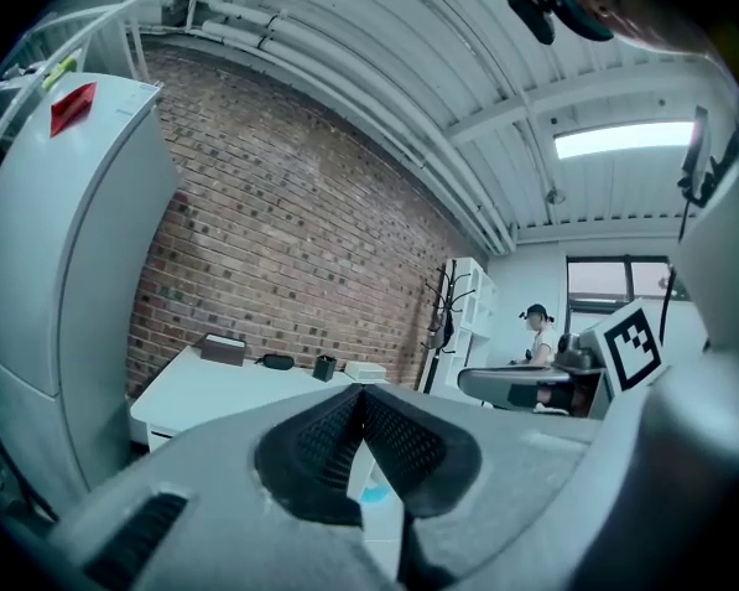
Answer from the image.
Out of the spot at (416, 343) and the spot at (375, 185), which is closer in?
The spot at (375, 185) is closest.
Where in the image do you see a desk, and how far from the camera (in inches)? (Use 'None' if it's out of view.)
(196, 383), 18 in
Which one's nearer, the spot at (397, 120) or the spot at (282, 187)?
Going with the spot at (282, 187).
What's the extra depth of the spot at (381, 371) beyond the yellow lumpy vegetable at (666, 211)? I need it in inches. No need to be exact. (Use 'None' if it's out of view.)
None
